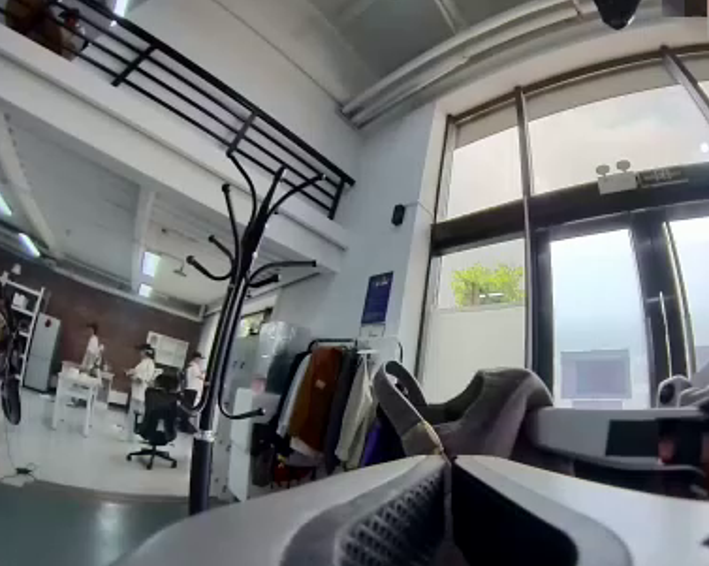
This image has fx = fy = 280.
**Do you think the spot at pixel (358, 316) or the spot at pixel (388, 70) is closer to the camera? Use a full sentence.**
Of the spot at pixel (358, 316) and the spot at pixel (388, 70), the lower depth value goes to the spot at pixel (358, 316).

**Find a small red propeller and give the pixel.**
The camera can't see the small red propeller from here.

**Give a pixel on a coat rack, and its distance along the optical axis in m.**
(224, 337), 0.7 meters

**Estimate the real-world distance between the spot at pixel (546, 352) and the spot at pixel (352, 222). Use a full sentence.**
Going straight from the spot at pixel (546, 352) to the spot at pixel (352, 222) covers 2.4 meters.

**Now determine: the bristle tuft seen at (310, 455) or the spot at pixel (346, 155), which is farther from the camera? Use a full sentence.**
No bristle tuft in view, so I can't say.

